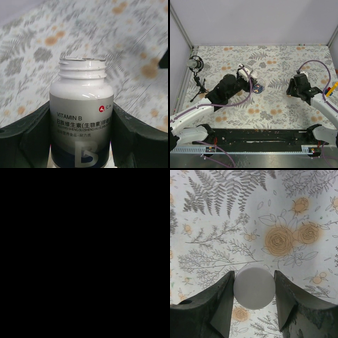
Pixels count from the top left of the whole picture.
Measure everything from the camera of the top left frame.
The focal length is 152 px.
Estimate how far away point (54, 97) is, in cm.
10.5
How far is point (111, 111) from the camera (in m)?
0.113
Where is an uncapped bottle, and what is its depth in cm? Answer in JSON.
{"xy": [81, 105], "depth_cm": 9.7}
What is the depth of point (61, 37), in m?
0.497
